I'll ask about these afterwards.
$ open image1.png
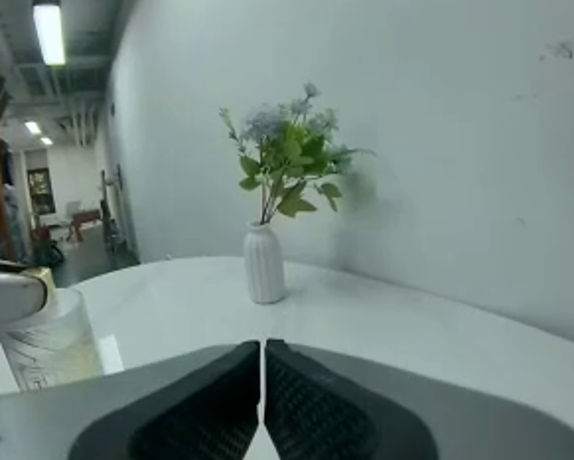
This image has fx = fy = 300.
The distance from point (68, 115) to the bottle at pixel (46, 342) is 170.5 inches.
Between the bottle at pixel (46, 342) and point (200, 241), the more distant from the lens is point (200, 241).
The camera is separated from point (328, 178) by 21.1 inches.
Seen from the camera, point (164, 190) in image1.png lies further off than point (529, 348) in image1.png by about 48.7 inches.
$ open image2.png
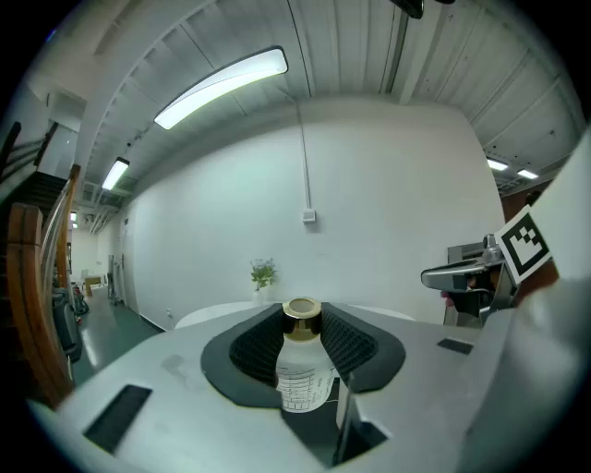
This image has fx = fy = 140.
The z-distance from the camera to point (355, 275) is 33.1 inches.
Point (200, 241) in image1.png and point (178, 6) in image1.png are 37.8 inches apart.
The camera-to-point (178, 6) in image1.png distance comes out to 36.7 inches.
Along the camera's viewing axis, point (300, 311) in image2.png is 3.8 inches out.
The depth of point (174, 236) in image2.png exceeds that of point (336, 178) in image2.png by 12.0 inches.
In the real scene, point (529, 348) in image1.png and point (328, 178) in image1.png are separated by 15.5 inches, point to point.
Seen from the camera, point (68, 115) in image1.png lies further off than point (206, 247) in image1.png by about 78.7 inches.
